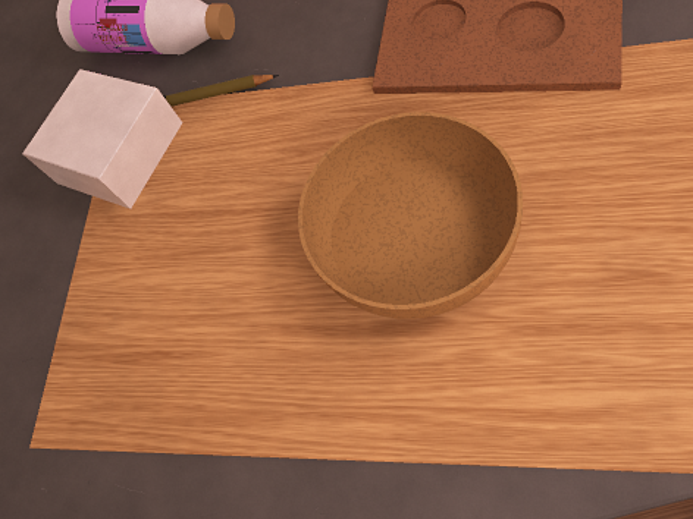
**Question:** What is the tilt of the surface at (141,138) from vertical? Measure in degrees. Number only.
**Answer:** 0

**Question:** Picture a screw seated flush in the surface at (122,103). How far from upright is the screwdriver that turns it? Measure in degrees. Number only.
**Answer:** 0

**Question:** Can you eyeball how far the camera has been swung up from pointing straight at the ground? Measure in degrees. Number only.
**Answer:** 28

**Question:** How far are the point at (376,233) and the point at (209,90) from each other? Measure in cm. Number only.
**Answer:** 20.9

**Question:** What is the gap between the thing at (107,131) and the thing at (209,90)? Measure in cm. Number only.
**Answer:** 0.5

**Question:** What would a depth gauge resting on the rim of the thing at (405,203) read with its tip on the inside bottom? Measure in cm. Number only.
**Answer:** 4.0

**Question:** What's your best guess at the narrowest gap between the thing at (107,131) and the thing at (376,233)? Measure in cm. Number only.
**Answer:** 15.8

